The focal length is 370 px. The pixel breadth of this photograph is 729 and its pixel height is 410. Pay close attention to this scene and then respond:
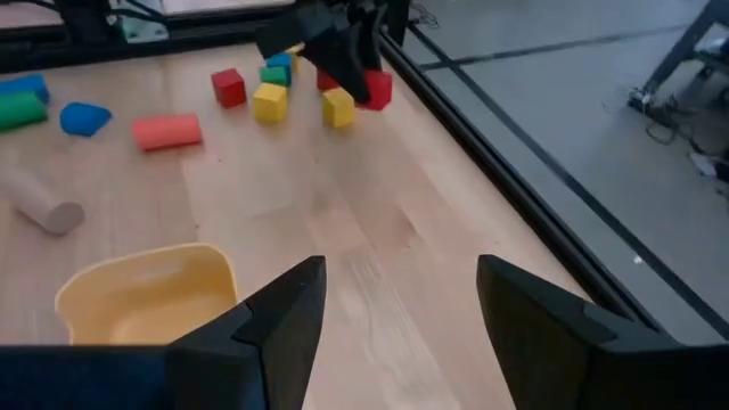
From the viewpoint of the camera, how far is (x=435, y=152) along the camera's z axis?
0.43m

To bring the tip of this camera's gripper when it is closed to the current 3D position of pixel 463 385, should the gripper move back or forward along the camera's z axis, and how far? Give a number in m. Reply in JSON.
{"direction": "forward", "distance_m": 0.159}

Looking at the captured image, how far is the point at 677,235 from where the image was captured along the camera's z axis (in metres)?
1.54

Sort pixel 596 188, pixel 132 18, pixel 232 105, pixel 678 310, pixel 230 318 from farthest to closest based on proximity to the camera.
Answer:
1. pixel 596 188
2. pixel 678 310
3. pixel 132 18
4. pixel 232 105
5. pixel 230 318

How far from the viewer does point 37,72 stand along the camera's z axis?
44.0cm

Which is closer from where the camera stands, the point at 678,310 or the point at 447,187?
the point at 447,187

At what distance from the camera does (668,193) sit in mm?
1705

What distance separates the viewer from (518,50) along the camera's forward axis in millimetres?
2431

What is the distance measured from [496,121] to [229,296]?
1890mm

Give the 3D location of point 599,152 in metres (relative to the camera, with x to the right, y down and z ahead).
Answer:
(1.171, -0.273, 1.845)

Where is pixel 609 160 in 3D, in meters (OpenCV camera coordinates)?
(1.203, -0.229, 1.814)

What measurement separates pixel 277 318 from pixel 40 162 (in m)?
0.42

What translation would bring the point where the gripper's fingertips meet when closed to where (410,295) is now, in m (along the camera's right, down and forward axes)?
(0.026, 0.056, 0.200)

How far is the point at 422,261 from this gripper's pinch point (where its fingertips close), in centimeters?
22.7

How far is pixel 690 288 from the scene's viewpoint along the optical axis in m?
1.38

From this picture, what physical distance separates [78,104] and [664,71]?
8.951 feet

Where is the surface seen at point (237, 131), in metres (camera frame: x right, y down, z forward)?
(-0.146, -0.084, 0.414)

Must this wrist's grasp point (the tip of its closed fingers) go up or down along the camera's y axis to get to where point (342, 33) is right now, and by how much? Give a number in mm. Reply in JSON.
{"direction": "up", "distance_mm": 160}

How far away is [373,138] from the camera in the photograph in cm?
42.9

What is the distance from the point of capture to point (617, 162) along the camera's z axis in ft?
5.93

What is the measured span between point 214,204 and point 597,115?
2.27 metres

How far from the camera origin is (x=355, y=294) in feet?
1.00

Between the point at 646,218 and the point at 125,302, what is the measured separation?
1.92 meters

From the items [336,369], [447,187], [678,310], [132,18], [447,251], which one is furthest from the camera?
[678,310]

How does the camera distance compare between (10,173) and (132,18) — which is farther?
(132,18)

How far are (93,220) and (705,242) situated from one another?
6.767ft

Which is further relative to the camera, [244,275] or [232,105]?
[232,105]
